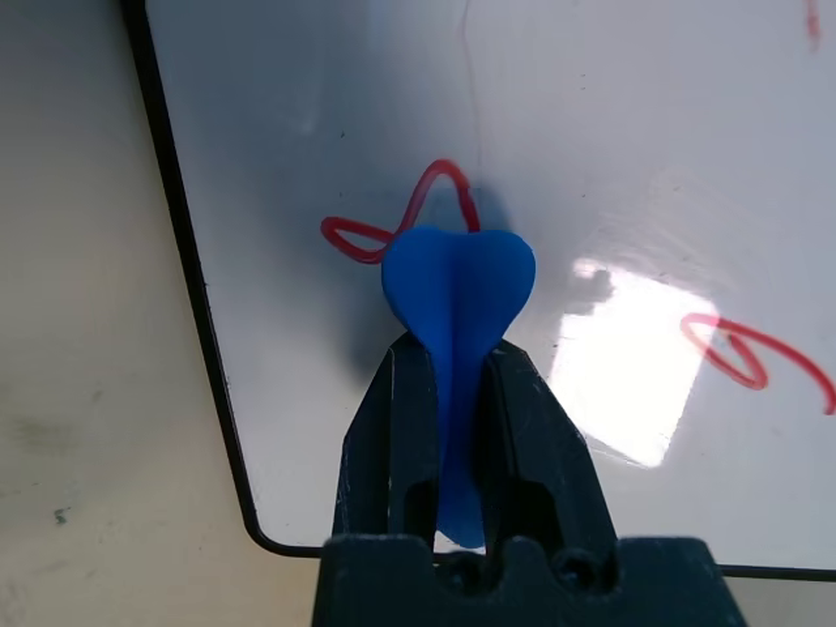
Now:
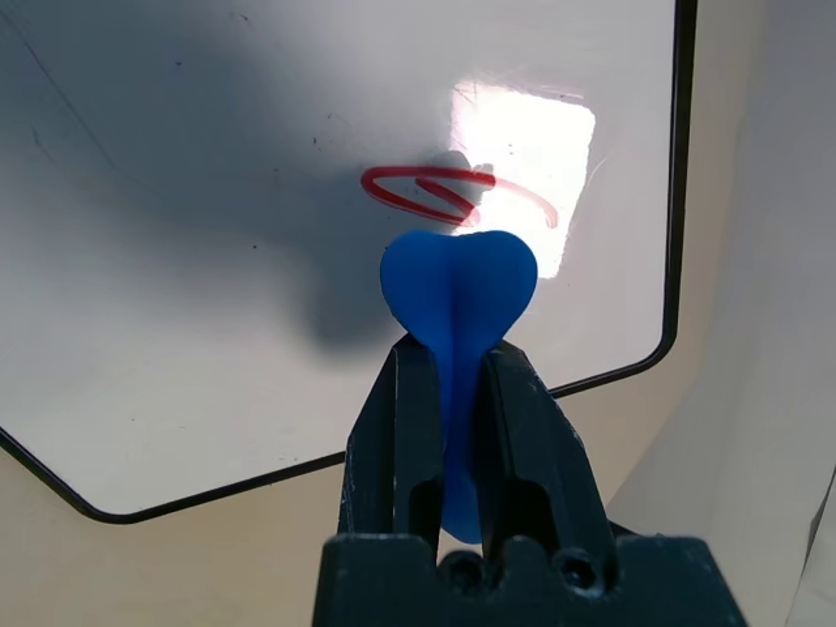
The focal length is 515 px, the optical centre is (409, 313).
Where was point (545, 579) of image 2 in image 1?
on the gripper
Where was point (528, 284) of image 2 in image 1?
on the gripper
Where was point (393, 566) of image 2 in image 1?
on the gripper
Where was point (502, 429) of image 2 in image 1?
on the gripper
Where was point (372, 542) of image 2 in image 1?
on the gripper
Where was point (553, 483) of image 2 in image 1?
on the gripper
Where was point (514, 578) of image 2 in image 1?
on the gripper
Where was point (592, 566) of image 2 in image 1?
on the gripper
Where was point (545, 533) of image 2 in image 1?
on the gripper
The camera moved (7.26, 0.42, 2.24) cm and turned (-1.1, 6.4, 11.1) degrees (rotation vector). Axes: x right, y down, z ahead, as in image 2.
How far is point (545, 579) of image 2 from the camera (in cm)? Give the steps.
In image 1: it moves with the camera, so can't triangulate
Depth ≈ 5.9 cm
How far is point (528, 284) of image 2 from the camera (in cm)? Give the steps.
In image 1: it moves with the camera, so can't triangulate
Depth ≈ 10.7 cm
